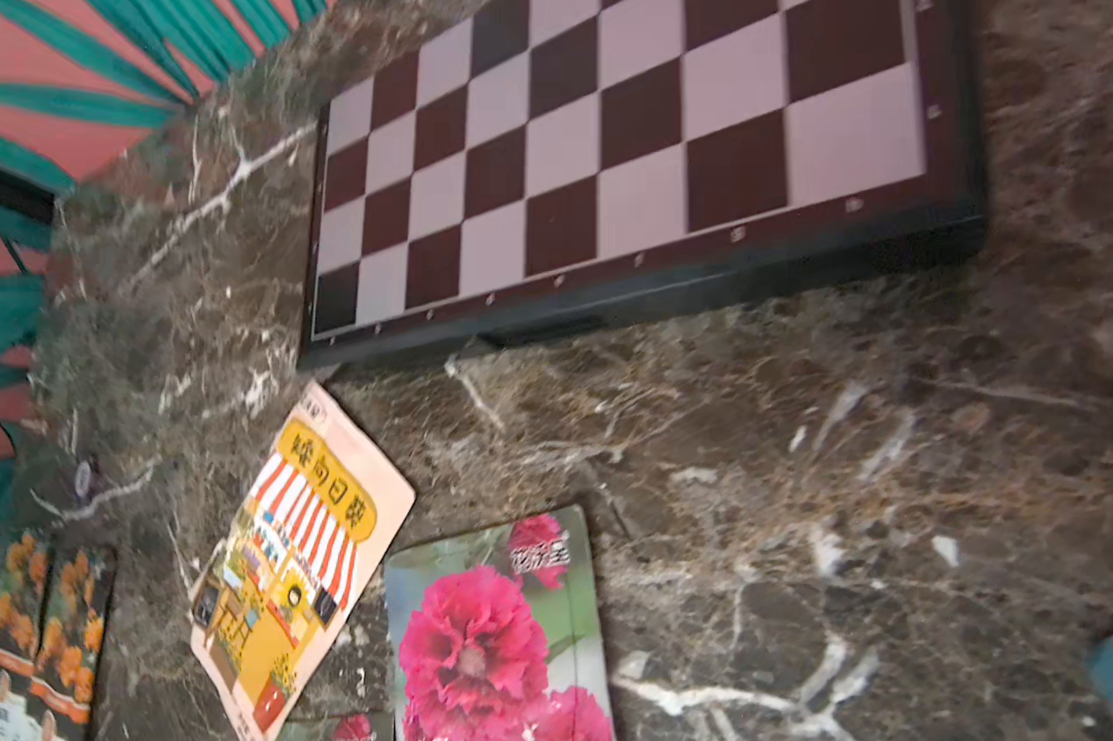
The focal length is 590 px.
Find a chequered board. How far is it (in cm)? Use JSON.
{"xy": [678, 90], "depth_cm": 20.6}
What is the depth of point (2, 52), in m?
0.475
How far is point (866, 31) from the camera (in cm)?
17.5
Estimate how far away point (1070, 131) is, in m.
0.168
